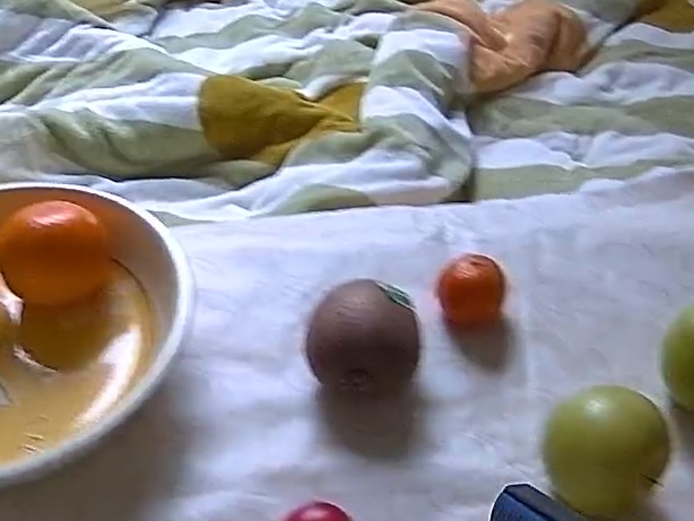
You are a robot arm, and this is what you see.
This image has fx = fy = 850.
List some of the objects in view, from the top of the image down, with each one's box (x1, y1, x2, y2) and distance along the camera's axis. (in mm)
orange fruit: [436, 254, 506, 328], 383 mm
green apple: [541, 385, 671, 519], 293 mm

